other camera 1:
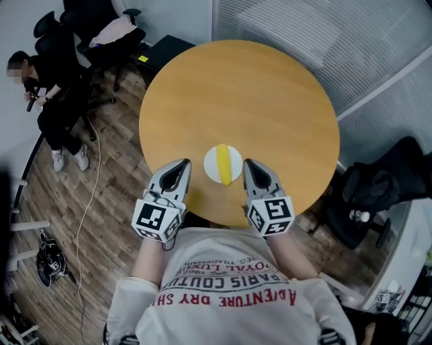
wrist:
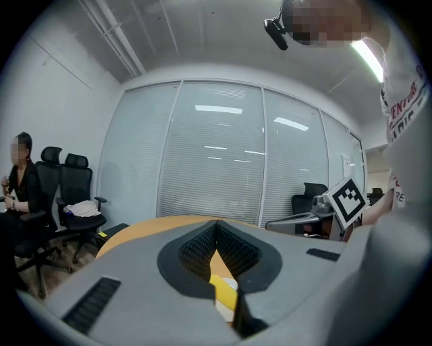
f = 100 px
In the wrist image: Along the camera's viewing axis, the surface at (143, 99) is 110.4 centimeters out.
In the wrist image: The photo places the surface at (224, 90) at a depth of 109.1 centimeters.
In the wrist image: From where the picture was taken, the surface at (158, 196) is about 97.1 centimeters away.
